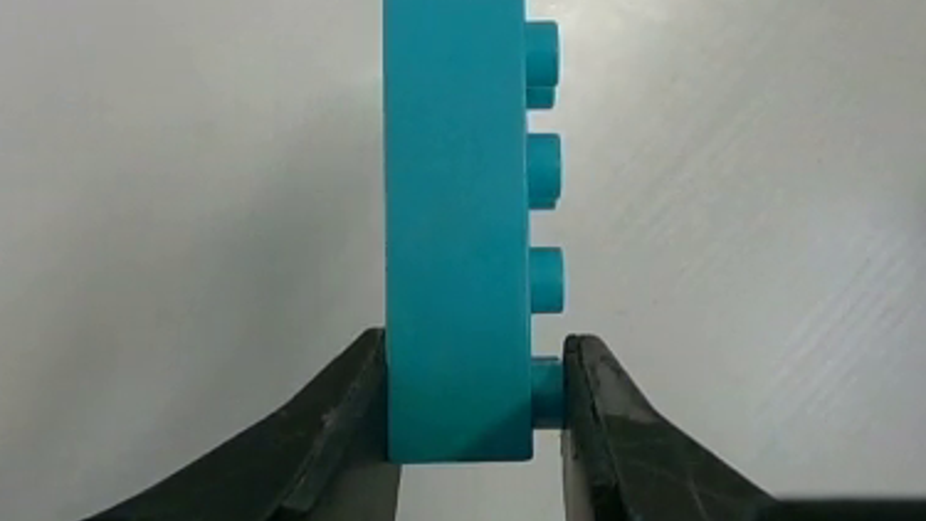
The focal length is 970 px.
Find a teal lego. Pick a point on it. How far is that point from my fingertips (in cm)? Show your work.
Where the fingertips would meet: pixel (480, 351), depth ≈ 14.9 cm
Teal lego: pixel (470, 65), depth ≈ 12.7 cm
Ahead = object depth - fingertip depth = 12.7 - 14.9 = -2.2 cm
Right of the fingertips ≈ 0.0 cm
Down from the fingertips ≈ -4.0 cm
Total distance = √(ahead² + right² + down²) = √((-2.2)² + 0.0² + (-4.0)²) = 4.6 cm
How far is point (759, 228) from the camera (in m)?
0.275
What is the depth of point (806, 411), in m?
0.282
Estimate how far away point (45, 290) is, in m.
0.243
